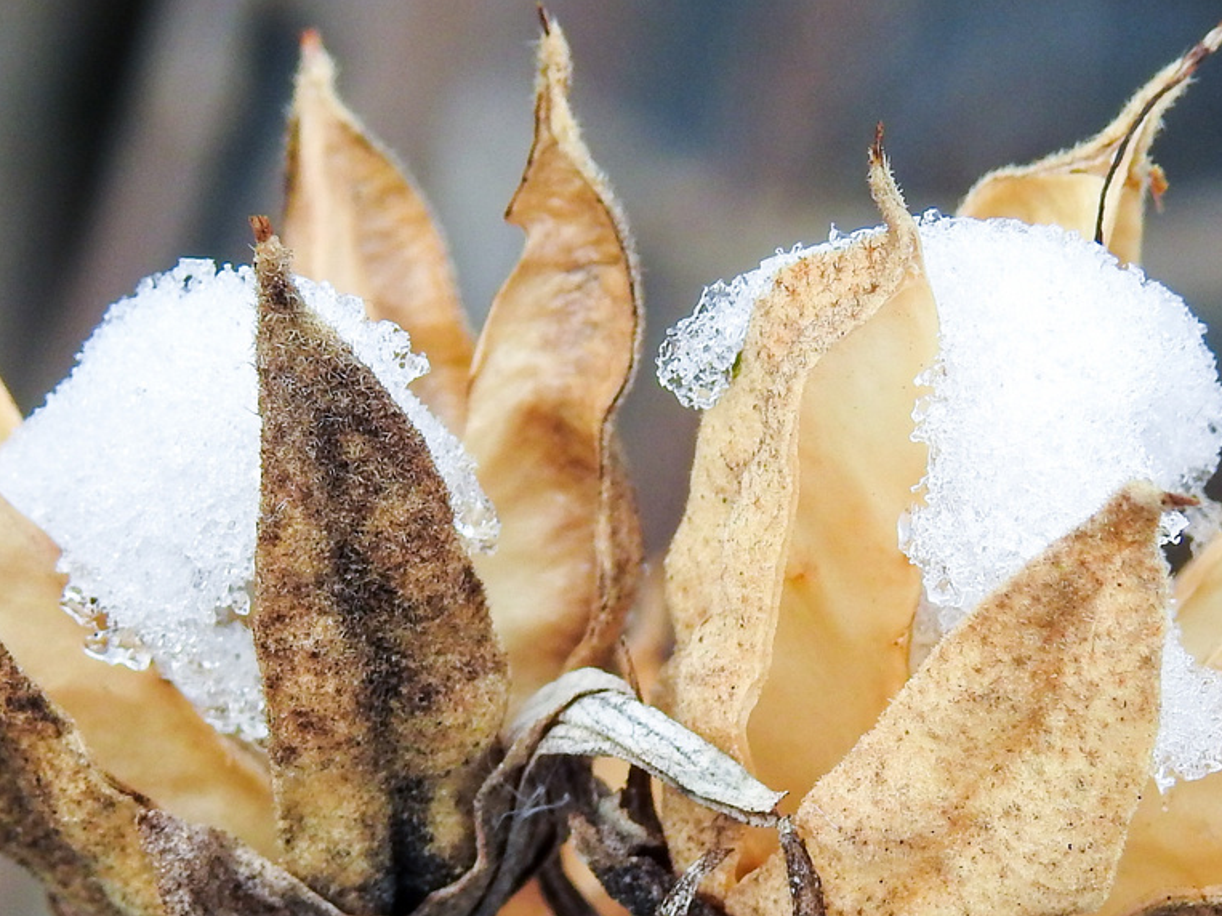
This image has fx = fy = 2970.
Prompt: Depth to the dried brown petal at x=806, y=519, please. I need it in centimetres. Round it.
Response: From the viewpoint of this photo, the dried brown petal at x=806, y=519 is 9 centimetres away.

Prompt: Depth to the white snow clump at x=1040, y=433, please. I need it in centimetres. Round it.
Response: From the viewpoint of this photo, the white snow clump at x=1040, y=433 is 9 centimetres away.

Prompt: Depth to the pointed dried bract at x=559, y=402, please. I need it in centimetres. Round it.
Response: From the viewpoint of this photo, the pointed dried bract at x=559, y=402 is 9 centimetres away.

